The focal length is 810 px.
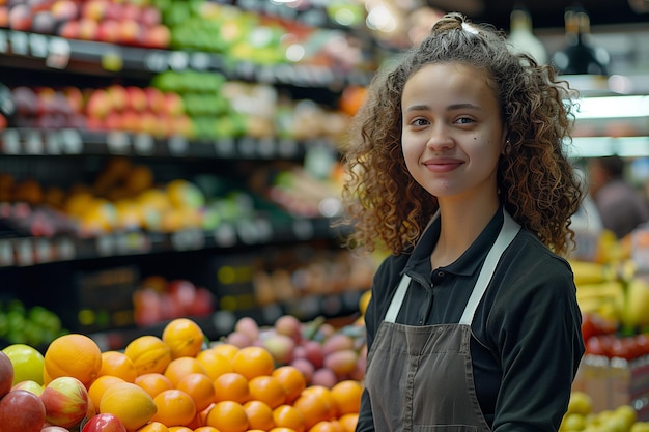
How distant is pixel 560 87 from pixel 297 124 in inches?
147

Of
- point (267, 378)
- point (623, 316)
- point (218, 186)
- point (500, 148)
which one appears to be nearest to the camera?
point (500, 148)

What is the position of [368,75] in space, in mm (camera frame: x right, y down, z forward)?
(320, -1025, 5898)

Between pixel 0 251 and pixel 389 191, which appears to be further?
pixel 0 251

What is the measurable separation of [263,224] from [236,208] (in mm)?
224

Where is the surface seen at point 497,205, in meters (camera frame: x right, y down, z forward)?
(0.36, -0.02, 1.67)

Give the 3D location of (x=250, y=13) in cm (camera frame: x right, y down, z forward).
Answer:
(-50, -135, 543)

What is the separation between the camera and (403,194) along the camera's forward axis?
192 cm

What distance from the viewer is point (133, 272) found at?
419 centimetres

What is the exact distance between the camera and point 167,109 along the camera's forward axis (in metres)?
4.59

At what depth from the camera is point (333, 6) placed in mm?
5914

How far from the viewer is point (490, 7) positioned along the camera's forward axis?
22.9ft

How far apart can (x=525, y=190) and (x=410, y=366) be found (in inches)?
16.9

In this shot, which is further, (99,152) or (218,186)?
(218,186)

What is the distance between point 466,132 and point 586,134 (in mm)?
9602

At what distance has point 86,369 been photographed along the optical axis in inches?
65.0

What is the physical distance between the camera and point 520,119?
1.62m

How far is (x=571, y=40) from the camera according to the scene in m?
4.55

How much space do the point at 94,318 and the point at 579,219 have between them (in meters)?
3.35

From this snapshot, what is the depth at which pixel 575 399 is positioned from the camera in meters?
2.61

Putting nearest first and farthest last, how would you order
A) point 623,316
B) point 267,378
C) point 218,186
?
point 267,378, point 623,316, point 218,186

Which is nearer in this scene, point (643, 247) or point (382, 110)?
point (382, 110)

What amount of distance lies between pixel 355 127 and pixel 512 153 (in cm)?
47
